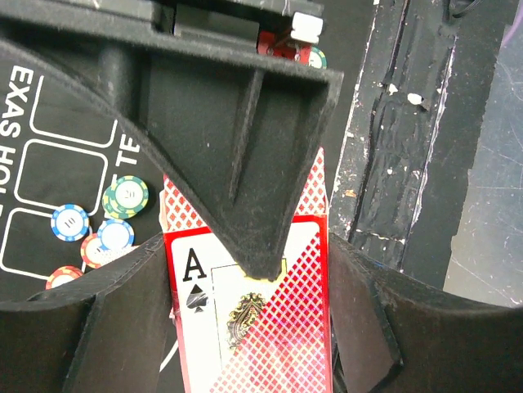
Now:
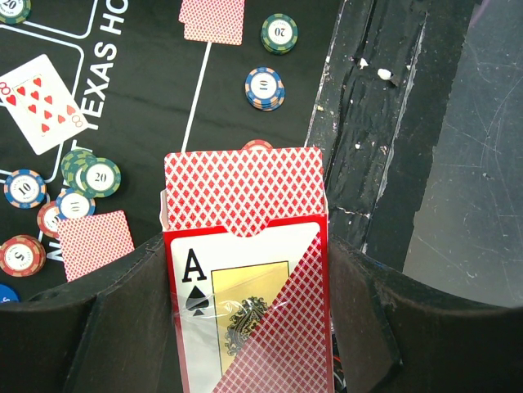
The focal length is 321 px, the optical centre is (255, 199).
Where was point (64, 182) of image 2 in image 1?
[105, 215]
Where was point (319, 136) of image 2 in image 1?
[350, 162]
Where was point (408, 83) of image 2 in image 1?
[439, 106]
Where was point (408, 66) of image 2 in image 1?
[438, 90]
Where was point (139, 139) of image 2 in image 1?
hidden
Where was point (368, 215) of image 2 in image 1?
[403, 241]
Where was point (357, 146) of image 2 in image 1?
[389, 171]
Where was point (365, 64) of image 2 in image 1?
[395, 89]
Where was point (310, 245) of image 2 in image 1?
moved
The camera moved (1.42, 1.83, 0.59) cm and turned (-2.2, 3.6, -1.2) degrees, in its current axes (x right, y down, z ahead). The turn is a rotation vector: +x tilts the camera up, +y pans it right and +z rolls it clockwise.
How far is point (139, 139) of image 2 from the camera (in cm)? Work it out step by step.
In image 1: hidden, so can't triangulate
Estimated depth ≈ 34.7 cm
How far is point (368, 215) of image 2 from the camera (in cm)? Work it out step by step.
In image 1: (403, 241)
Lens distortion: small
Corrected for the turn = (403, 241) rotated by (2.2, -3.6, 1.2) degrees = (378, 230)
Shift in y = 230 - 215 = 15 px
Pixels from centre = 230 - 199 = 31 px
Depth = (focal length · move down - pixels from centre · move ahead) / shift = (321 · 1.83 - 31 · 0.59) / 15 = (587.43 - 18.29) / 15 = 569.14 / 15 = 37.9 cm
